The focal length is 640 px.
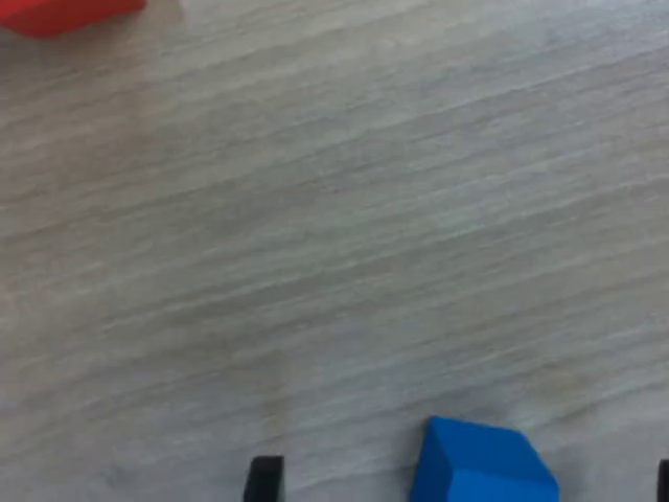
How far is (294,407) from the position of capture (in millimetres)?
163

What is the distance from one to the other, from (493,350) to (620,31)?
81 mm

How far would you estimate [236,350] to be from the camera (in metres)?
0.16

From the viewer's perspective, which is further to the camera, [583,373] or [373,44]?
[583,373]

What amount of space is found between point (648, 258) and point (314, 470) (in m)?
0.10

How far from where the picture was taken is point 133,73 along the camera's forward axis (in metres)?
0.14

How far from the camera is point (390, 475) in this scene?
0.17 meters

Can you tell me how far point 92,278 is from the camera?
0.15m

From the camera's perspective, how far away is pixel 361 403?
0.16m

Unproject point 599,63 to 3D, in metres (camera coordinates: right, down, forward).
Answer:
(0.061, -0.044, 0.149)

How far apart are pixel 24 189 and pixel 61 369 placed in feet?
0.14

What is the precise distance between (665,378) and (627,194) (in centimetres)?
5.1

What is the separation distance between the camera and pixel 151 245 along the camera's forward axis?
15.1 centimetres

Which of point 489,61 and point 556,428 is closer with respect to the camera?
point 489,61

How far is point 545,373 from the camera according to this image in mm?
166

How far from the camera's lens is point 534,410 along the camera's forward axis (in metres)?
0.17

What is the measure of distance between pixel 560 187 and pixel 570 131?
13mm

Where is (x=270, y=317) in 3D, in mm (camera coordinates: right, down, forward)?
(-16, 16, 157)

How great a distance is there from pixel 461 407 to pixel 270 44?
101 mm

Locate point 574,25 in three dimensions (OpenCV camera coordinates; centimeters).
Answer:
(5.5, -5.2, 14.7)

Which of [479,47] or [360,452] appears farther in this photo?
[360,452]
